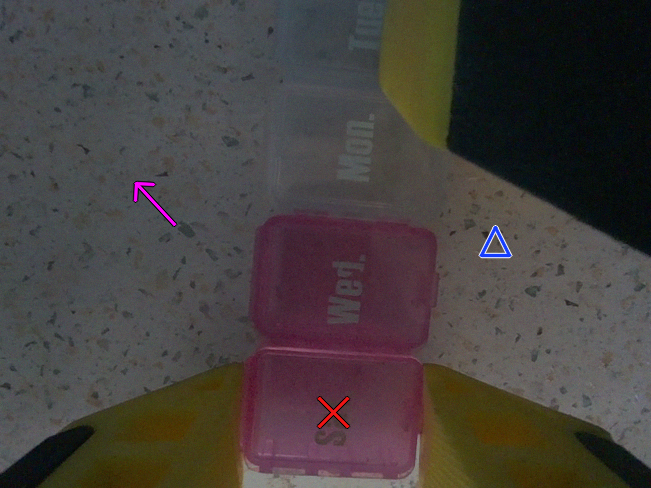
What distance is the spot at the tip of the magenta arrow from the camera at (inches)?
4.1
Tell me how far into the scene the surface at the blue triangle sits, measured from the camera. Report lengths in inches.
4.3
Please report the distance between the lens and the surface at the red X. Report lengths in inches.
3.4
